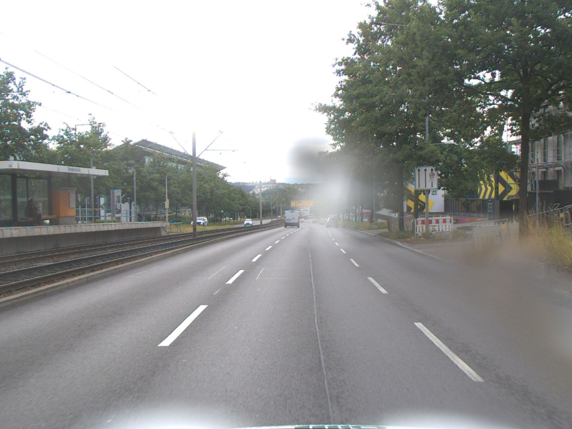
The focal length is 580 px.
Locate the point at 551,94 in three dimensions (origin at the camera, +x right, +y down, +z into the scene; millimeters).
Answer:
(7875, -3373, 16772)

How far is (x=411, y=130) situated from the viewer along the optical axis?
39.1 m

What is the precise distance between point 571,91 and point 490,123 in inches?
123

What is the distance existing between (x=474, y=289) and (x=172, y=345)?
7.25 metres

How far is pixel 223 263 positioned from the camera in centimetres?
1738

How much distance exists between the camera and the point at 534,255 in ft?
45.4

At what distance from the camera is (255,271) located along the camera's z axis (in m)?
15.1

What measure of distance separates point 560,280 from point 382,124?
23.5 meters

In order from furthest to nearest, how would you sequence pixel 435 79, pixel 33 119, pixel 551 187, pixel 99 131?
pixel 99 131 → pixel 33 119 → pixel 551 187 → pixel 435 79

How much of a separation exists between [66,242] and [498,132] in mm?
21647

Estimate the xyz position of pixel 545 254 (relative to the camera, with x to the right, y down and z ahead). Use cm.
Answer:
(611, 90, 1335)

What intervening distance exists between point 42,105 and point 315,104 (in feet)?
76.2

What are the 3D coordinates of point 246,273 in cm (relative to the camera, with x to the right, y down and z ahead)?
(-101, 142, 1470)

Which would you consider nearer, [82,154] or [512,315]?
[512,315]

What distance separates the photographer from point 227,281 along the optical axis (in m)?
12.9

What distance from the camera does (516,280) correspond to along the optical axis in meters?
13.3

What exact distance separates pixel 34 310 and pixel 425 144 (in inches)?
1005

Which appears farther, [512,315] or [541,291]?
[541,291]

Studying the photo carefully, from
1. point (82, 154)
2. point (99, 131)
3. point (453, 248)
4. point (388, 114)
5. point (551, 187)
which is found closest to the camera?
point (453, 248)

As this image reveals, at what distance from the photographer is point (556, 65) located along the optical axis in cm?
1390

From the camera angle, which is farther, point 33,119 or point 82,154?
point 82,154

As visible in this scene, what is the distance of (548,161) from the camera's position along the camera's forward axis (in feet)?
129

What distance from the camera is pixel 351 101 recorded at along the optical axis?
119 feet
